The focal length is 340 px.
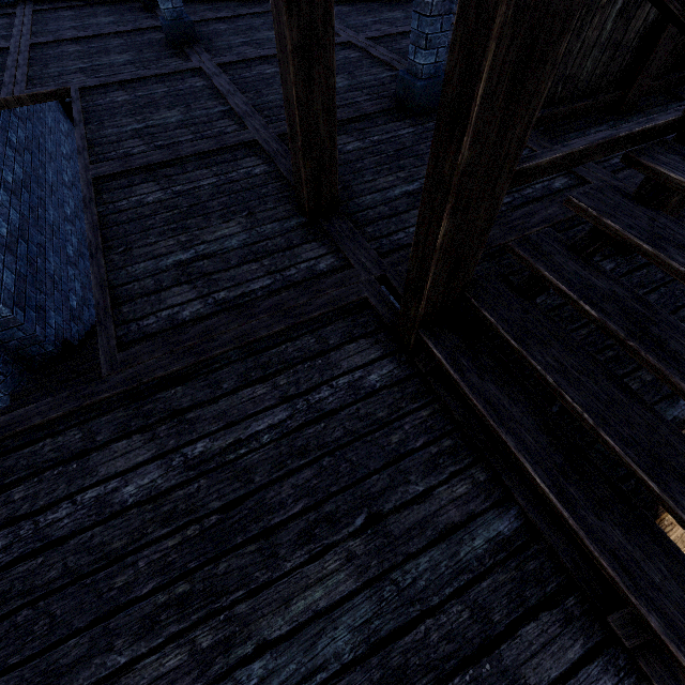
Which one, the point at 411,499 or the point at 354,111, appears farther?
the point at 354,111

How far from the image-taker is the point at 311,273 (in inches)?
118

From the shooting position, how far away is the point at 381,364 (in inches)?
97.0

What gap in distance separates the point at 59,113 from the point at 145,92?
7.64 meters

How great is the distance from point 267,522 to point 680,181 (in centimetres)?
287

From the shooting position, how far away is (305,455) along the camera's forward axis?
6.88 feet

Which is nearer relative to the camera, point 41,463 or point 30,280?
point 41,463

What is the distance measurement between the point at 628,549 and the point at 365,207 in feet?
10.7

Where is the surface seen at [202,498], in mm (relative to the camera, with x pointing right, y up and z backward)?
(-800, -893, -1963)

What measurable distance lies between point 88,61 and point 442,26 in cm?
638

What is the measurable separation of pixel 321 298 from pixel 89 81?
6.23 metres

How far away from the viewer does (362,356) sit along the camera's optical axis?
2.50m

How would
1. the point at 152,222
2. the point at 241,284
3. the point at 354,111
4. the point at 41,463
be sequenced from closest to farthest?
the point at 41,463 → the point at 241,284 → the point at 152,222 → the point at 354,111

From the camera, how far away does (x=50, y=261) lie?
18.8ft

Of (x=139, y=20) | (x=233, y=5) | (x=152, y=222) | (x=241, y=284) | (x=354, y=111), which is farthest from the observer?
(x=233, y=5)

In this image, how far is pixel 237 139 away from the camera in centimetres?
439

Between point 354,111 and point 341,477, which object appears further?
point 354,111

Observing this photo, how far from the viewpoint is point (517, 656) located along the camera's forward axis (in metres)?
1.56

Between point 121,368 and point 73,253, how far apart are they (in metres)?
6.13

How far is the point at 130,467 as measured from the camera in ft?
6.82

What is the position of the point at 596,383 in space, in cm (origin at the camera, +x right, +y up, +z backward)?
(132, -21, -178)

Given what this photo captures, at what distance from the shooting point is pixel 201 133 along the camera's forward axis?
4.57 meters

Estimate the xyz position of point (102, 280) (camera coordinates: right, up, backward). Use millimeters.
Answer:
(-2064, 529, -2941)
